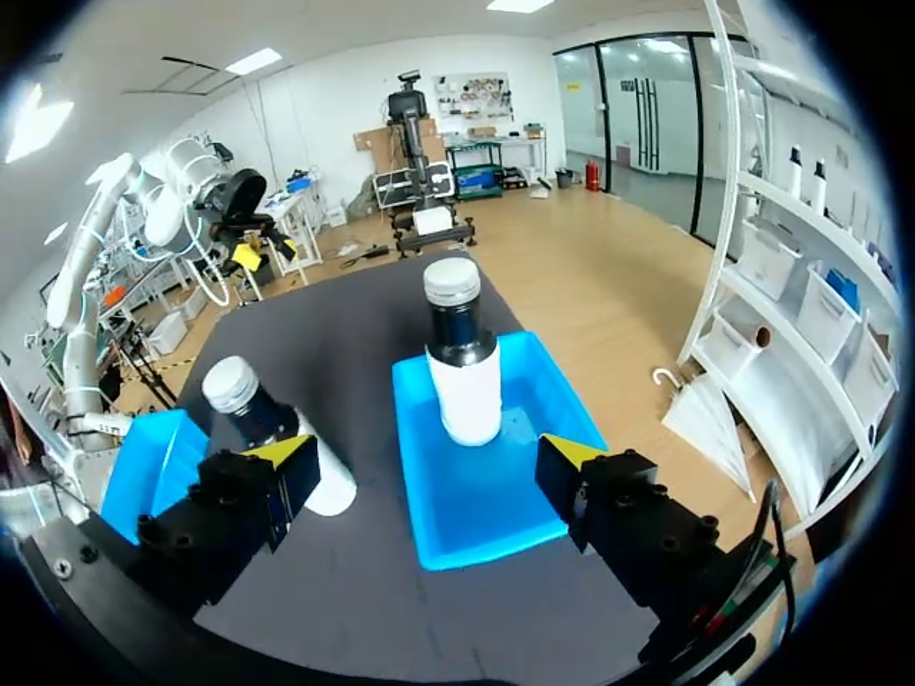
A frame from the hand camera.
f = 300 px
Verify: width of the cap at pixel 452,277 > 29mm? Return a boolean.
True

What's the distance to the cap at pixel 452,277 from the camera position? Roughly is fine.
210mm

